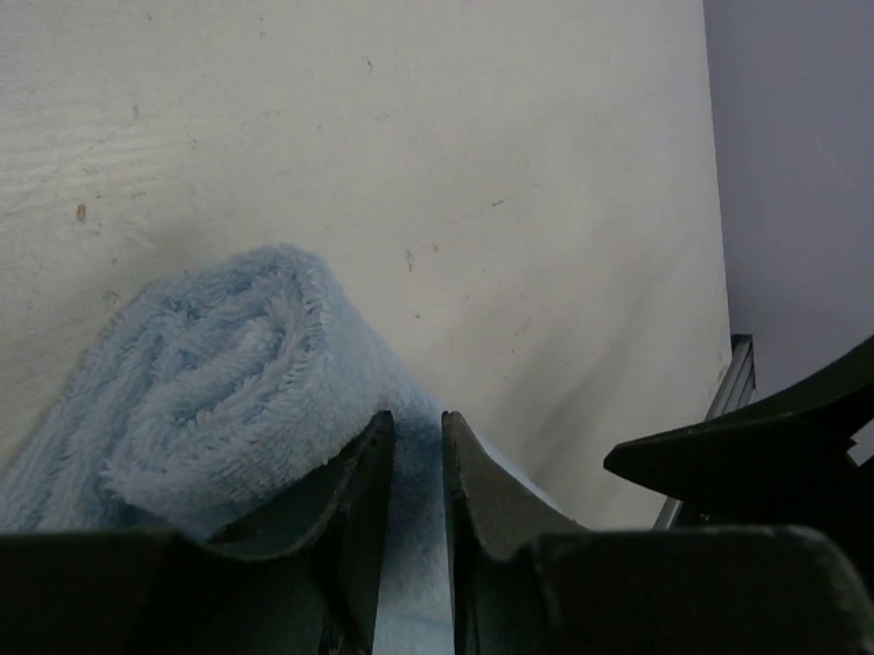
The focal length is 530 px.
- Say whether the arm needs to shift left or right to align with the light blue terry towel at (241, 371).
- Left.
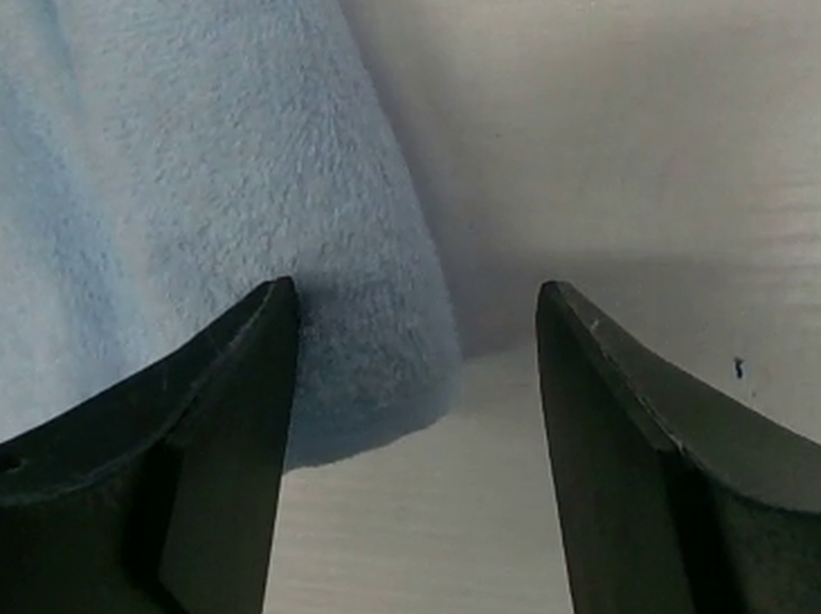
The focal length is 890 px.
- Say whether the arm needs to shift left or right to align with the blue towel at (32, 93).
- Left.
